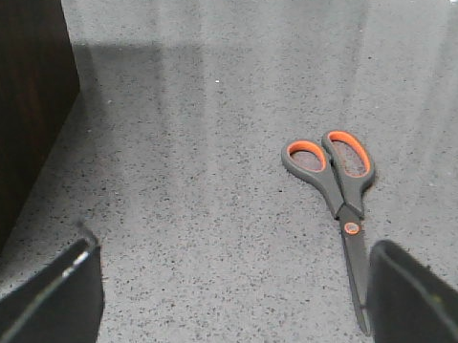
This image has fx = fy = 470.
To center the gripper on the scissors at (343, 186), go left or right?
Easy: right.

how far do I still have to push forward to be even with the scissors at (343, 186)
Still 24.7 cm.

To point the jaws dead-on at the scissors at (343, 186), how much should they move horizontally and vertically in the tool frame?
Go 8.7 cm to the right and 9.7 cm down.

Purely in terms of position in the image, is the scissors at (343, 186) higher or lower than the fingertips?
In the image, the scissors at (343, 186) appears higher than the fingertips.

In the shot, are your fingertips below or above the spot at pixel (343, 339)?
The fingertips appear above the spot at pixel (343, 339) in the shot.

